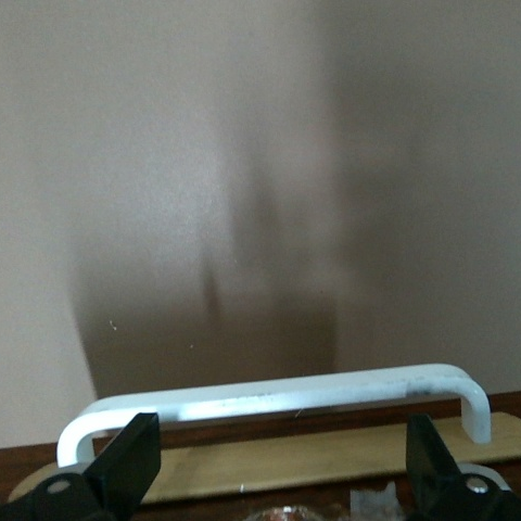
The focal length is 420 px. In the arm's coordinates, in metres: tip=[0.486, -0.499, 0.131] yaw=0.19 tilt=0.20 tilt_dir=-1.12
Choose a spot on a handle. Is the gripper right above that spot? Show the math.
Handle: at (276, 396)
Going straight down, the gripper lands at: (284, 416)
Gap right in the image ≈ -0.002 m
Gap up in the image ≈ 0.009 m
Image right, in the arm's axes = (cos(yaw), sin(yaw)) = (cos(0.19), sin(0.19)) = (0.982, 0.189)
Image up, in the arm's axes = (-sin(yaw), cos(yaw)) = (-0.189, 0.982)
Move = gap right × image right + gap up × image up = -0.002 × (0.982, 0.189) + 0.009 × (-0.189, 0.982) = (-0.004, 0.008) m
Target = tip + move = (0.486, -0.499) + (-0.004, 0.008) = (0.482, -0.491) m
Length of the move = √((-0.004)² + 0.008²) = 0.009 m
Lined up (within 0.02 m)? 0.009 < 0.02, so yes
